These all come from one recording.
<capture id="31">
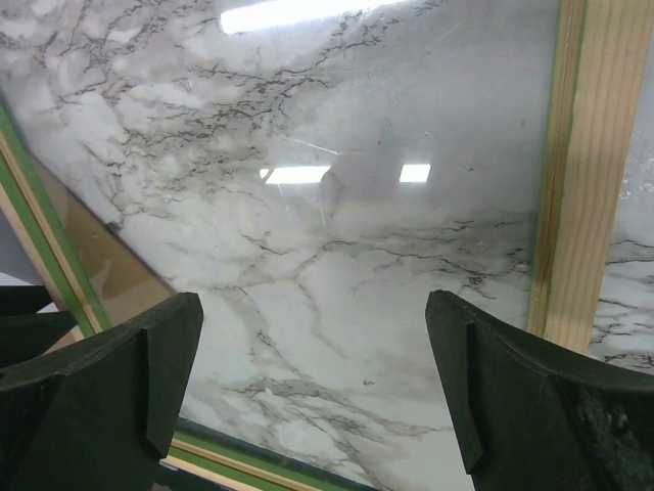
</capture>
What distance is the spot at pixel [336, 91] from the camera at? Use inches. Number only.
6.2
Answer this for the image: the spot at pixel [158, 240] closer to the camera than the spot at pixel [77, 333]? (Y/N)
Y.
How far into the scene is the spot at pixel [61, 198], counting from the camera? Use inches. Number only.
10.5
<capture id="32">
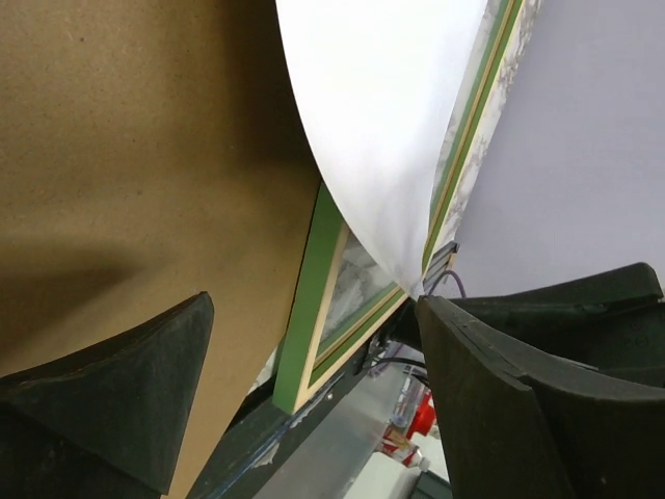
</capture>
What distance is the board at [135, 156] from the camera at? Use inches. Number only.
5.2
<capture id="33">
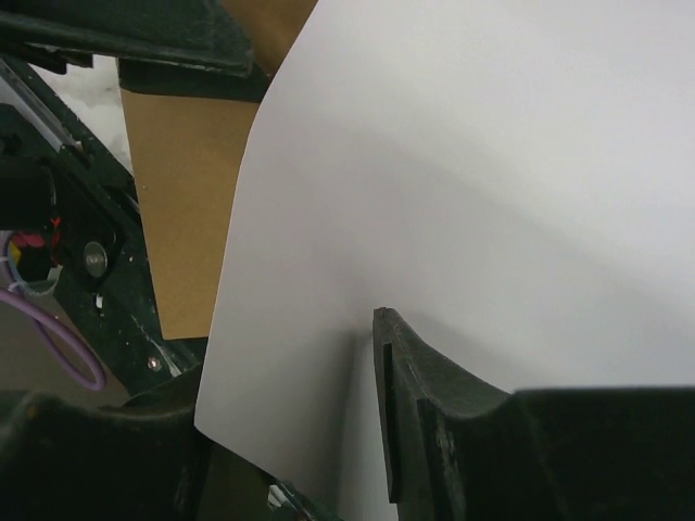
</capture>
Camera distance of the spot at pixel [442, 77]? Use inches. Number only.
6.7
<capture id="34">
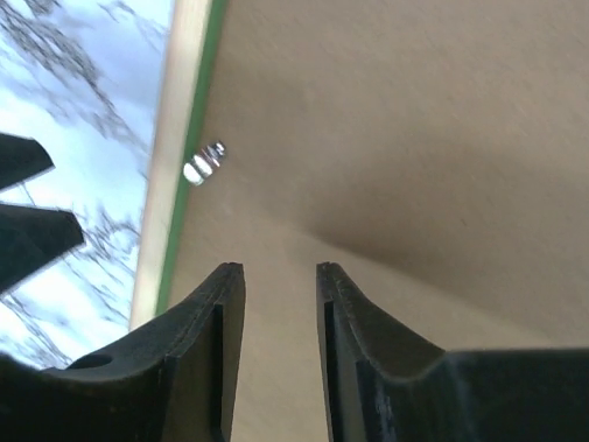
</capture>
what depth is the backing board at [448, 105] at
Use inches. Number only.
5.2
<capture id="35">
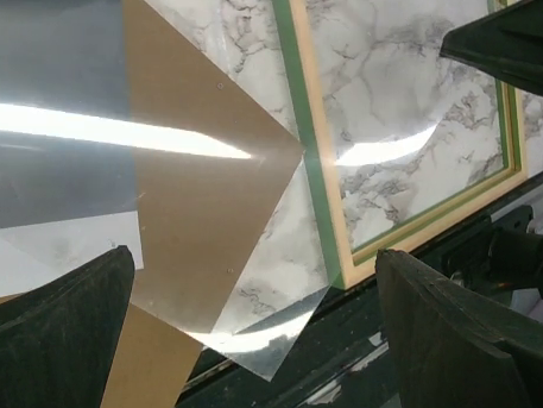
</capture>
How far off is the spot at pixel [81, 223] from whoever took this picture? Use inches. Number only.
11.0
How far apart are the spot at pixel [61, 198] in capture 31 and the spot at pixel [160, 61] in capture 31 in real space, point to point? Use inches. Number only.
5.5
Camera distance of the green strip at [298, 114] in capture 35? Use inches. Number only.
14.6
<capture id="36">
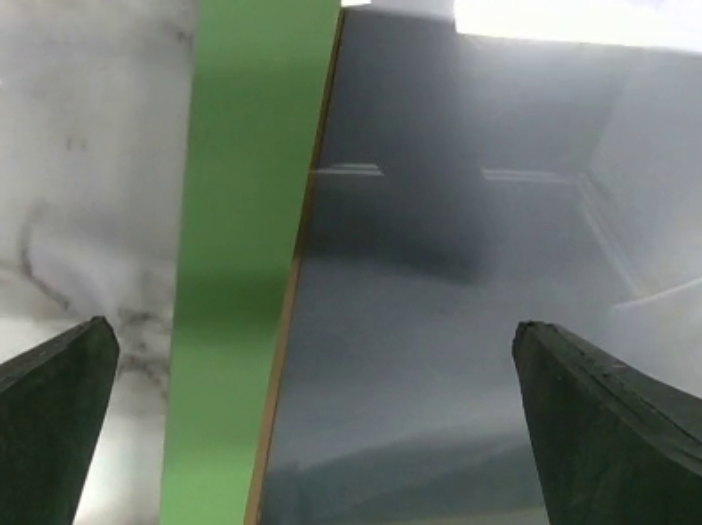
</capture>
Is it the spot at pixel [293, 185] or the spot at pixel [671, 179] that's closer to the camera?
spot at pixel [293, 185]
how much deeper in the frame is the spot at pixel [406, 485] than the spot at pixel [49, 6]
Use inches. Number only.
3.9
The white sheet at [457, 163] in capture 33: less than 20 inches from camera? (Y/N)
Y.
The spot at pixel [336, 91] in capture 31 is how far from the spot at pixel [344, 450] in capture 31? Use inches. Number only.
9.2
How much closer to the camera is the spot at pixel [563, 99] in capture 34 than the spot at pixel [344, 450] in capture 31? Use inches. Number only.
6.3
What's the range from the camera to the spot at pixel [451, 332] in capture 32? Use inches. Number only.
4.5
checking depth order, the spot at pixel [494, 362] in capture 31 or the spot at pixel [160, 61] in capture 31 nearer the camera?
spot at pixel [494, 362] in capture 31
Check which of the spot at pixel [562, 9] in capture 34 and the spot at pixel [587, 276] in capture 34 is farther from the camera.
spot at pixel [587, 276] in capture 34
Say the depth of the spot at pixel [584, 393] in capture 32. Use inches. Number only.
2.4
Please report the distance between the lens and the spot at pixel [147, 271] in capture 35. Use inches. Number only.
12.1
